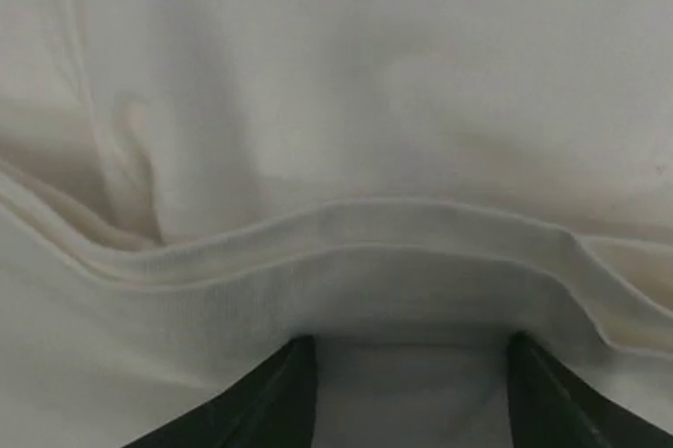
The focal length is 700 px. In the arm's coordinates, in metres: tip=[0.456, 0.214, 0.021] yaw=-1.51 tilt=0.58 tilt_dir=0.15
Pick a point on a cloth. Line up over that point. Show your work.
Cloth: at (191, 103)
Where the gripper would land: (408, 355)
Offset right in the picture ≈ -0.038 m
Offset up in the picture ≈ 0.053 m
Picture right, in the arm's axes = (cos(yaw), sin(yaw)) = (cos(-1.51), sin(-1.51)) = (0.061, -0.998)
Picture up, in the arm's axes = (-sin(yaw), cos(yaw)) = (0.998, 0.061)
Move = offset right × picture right + offset up × picture up = -0.038 × (0.061, -0.998) + 0.053 × (0.998, 0.061) = (0.051, 0.041) m
New position = tip + move = (0.456, 0.214) + (0.051, 0.041) = (0.507, 0.255) m
Distance to move = √(0.051² + 0.041²) = 0.065 m
Already lined up (within 0.02 m)? 0.065 ≥ 0.02, so no
